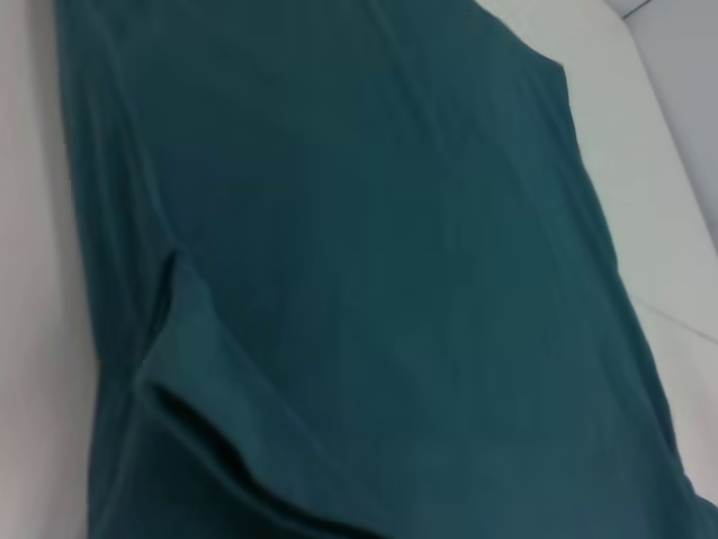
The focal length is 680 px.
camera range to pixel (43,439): 21.8cm
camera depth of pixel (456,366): 39.3cm
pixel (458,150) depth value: 51.3cm
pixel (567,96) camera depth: 71.7cm
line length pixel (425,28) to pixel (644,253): 33.6cm
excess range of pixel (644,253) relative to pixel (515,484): 32.8cm
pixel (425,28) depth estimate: 55.7cm
